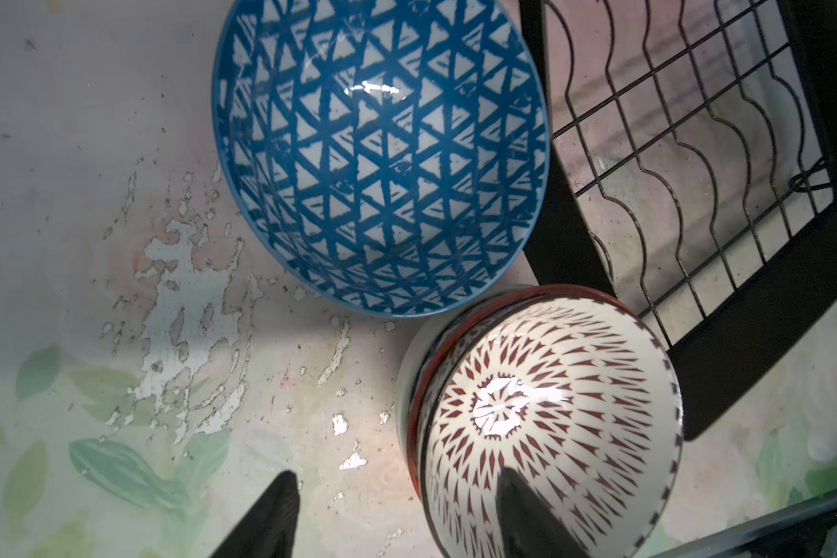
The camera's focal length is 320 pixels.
Tool tip moves 7.1 cm along its heading. Still short of the blue triangle-patterned bowl located at (379, 147) afterwards?
1) Yes
2) No
1
Tool tip moves 8.7 cm along its heading. Still short of the brown-patterned bowl located at (543, 421) afterwards?
1) No
2) Yes
1
Tool tip moves 20 cm along its heading. Still short of the dish rack located at (568, 241) afterwards?
1) No
2) Yes
1
Measure the sideways offset of the brown-patterned bowl located at (543, 421) from the jaws.
1) 8.3 cm left
2) 8.3 cm right
2
Could you work out how far sideways the hand needs to shift to line up with the dish rack located at (568, 241)?
1) 8.8 cm right
2) 8.8 cm left
1
Give the horizontal offset in the image from the fingertips to the blue triangle-patterned bowl located at (379, 147).
0.5 cm left
in the cam frame, jaws up or down toward the dish rack located at (568, 241)
1) down
2) up
2
